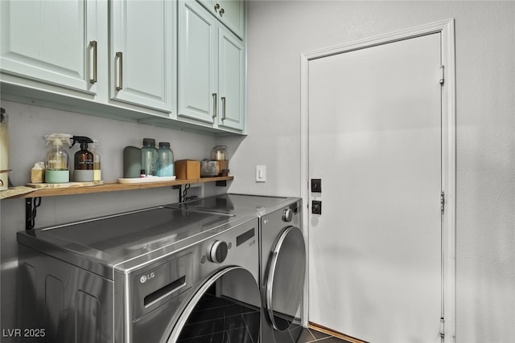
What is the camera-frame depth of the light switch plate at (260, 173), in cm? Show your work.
Edge pixels: (261, 164), (261, 182)
Real size across the line of sight ≈ 14.3 cm
Size in the image = 182 - 164 = 18 px
Focal length ≈ 250 px
Depth = focal length * real size / size in the image = 250 * 14.3 / 18 = 198.6 cm
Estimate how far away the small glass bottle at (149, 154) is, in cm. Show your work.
Edge pixels: (149, 138), (149, 175)
Real size across the line of sight ≈ 22.2 cm
Size in the image = 175 - 138 = 37 px
Depth = focal length * real size / size in the image = 250 * 22.2 / 37 = 150.0 cm
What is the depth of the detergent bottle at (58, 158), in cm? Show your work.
Edge pixels: (57, 133), (57, 183)
Real size across the line of sight ≈ 21.3 cm
Size in the image = 183 - 133 = 50 px
Depth = focal length * real size / size in the image = 250 * 21.3 / 50 = 106.5 cm
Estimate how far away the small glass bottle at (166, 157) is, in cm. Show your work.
Edge pixels: (166, 142), (165, 176)
Real size across the line of sight ≈ 21.6 cm
Size in the image = sqrt((166 - 165)^2 + (176 - 142)^2) = 34 px
Depth = focal length * real size / size in the image = 250 * 21.6 / 34 = 158.8 cm
